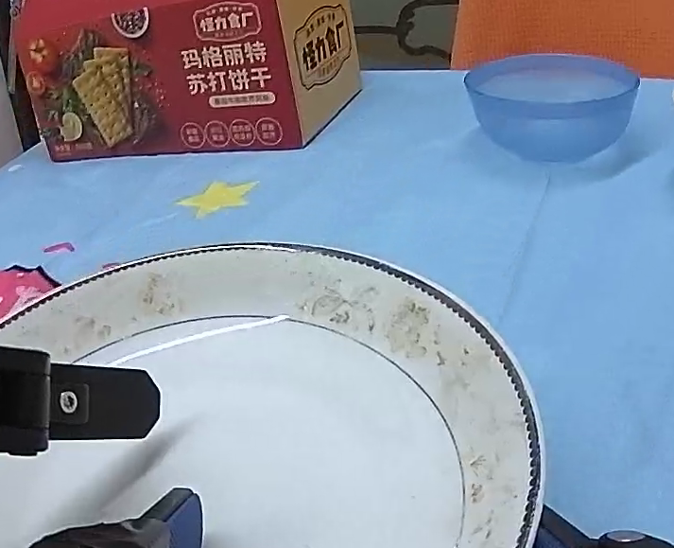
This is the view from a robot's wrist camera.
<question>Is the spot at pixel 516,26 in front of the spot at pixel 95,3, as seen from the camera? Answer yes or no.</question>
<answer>No.</answer>
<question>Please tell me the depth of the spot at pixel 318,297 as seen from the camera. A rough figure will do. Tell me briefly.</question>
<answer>20 cm.</answer>
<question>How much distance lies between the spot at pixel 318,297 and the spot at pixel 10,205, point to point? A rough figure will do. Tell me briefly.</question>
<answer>Estimated: 37 cm.</answer>
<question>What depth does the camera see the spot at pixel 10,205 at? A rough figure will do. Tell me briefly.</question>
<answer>Looks like 48 cm.</answer>
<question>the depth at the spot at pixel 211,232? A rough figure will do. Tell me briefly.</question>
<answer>Looks like 38 cm.</answer>
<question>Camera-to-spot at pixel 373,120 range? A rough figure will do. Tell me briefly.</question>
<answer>49 cm or so.</answer>
